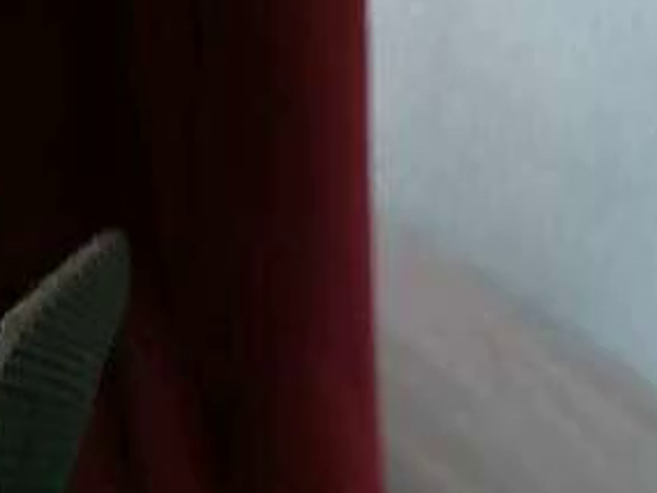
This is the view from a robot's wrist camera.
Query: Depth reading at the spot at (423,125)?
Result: 0.564 meters
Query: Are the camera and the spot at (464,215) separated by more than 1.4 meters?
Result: no
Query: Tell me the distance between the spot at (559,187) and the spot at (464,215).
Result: 0.073 meters
